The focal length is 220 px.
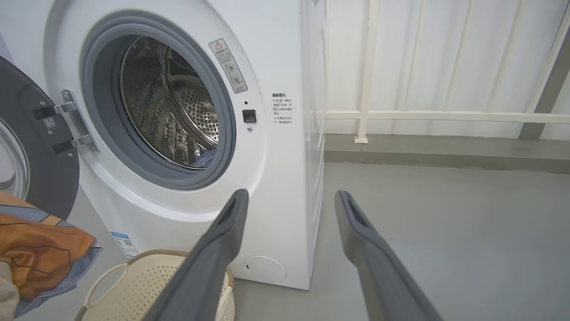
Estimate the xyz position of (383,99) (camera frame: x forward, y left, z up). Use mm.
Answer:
(1083, -494, 290)

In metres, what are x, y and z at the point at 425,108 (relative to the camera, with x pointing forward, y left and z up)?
(1.068, -0.700, 0.244)

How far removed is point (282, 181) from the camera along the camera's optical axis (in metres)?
0.385

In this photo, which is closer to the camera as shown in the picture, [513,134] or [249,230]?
[249,230]

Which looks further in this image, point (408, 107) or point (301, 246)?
point (408, 107)

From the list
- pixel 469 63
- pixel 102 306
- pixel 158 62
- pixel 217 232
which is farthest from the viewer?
pixel 469 63

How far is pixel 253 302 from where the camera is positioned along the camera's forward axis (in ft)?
1.713

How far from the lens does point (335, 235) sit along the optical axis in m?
0.693

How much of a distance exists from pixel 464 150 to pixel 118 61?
142.8 cm

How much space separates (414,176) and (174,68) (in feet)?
3.464

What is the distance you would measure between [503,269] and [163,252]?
0.872m

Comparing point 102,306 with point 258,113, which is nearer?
point 258,113

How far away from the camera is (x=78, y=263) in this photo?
0.773ft

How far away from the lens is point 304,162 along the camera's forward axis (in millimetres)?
363

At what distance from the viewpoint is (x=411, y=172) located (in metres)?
1.030

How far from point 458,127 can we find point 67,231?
1.501 m

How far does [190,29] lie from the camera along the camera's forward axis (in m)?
0.316

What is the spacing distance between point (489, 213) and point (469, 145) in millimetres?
535

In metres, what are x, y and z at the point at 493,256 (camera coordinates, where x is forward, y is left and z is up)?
(0.580, -0.582, -0.277)

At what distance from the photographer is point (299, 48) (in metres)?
0.284

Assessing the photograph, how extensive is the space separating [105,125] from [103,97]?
0.056 meters

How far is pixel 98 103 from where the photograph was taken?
426 millimetres

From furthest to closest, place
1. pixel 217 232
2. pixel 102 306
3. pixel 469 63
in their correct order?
1. pixel 469 63
2. pixel 102 306
3. pixel 217 232
